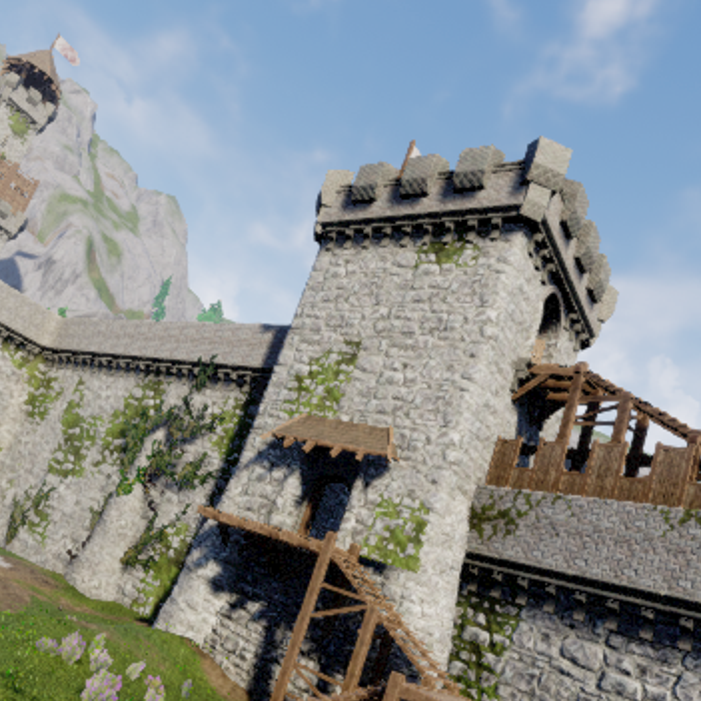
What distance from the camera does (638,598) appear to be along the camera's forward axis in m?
18.3

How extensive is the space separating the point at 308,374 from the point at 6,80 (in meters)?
74.7

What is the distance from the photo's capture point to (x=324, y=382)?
2702 centimetres

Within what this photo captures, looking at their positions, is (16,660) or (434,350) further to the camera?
(434,350)

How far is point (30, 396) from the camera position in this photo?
44175 mm

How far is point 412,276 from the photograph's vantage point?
27406 mm

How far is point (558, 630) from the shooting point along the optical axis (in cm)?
1970

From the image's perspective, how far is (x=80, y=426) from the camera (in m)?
39.5

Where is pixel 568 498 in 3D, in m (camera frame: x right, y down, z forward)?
(7.10, 4.94, 21.25)

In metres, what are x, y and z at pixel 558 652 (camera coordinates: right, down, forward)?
(6.37, 9.35, 19.34)

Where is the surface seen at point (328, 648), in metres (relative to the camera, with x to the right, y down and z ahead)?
(-0.77, 10.13, 20.69)

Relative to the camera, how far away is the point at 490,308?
24.7 metres

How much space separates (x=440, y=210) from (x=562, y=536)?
13956mm

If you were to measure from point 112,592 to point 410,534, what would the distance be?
1833cm

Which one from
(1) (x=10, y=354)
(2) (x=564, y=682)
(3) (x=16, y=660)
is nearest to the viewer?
(3) (x=16, y=660)

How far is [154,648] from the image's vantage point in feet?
67.9

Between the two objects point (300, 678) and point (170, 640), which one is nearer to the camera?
point (300, 678)

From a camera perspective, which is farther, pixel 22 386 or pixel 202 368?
pixel 22 386

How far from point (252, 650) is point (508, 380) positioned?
14241 millimetres

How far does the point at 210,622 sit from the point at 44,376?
1098 inches

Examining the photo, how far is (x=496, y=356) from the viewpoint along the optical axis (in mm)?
24550

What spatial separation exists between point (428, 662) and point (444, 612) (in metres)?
2.00

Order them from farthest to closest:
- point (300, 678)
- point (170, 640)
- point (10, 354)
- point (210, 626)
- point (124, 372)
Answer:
point (10, 354), point (124, 372), point (210, 626), point (170, 640), point (300, 678)
